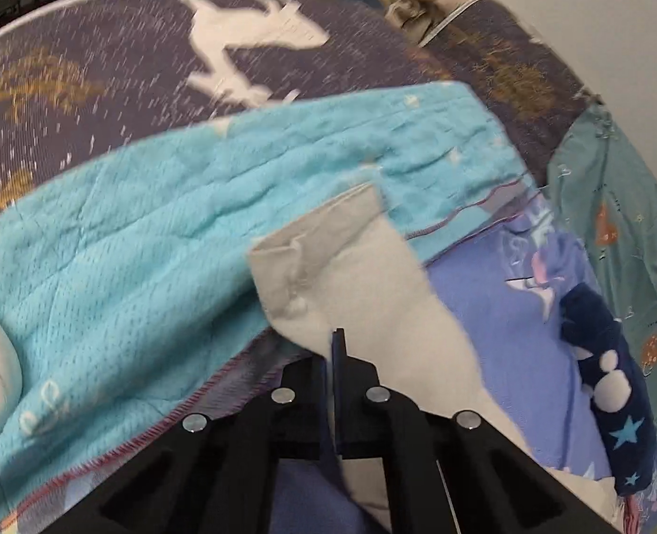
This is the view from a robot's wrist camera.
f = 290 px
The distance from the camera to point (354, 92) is twenty-three centimetres.
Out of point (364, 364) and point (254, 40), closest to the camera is point (364, 364).
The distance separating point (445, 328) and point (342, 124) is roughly sixteen centimetres.
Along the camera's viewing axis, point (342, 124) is twenty centimetres out.
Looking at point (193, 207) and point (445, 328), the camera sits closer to point (193, 207).
